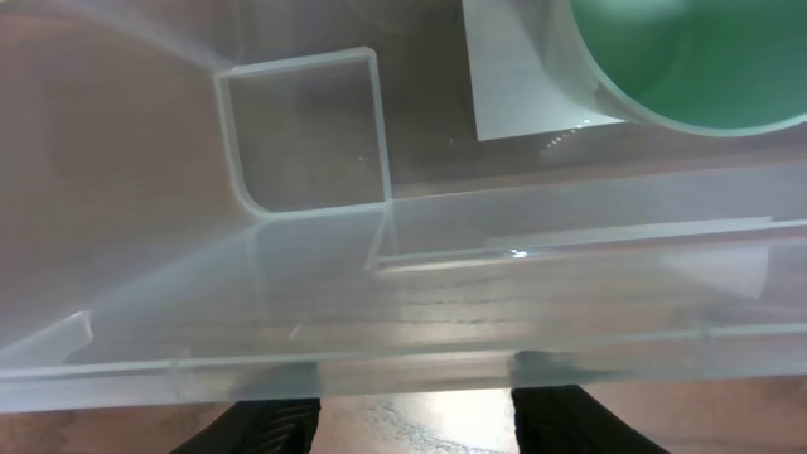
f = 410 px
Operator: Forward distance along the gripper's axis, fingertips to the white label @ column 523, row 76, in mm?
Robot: 116 mm along the approach axis.
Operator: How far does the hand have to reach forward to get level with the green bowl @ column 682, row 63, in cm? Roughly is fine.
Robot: Something like 11 cm.
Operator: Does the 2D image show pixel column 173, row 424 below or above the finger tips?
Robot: In the 2D image, pixel column 173, row 424 is below the finger tips.
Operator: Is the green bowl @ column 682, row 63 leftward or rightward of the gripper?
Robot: My answer: right.
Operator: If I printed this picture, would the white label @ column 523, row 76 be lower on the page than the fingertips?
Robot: No.
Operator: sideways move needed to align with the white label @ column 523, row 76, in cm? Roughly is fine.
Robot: About 5 cm to the right.
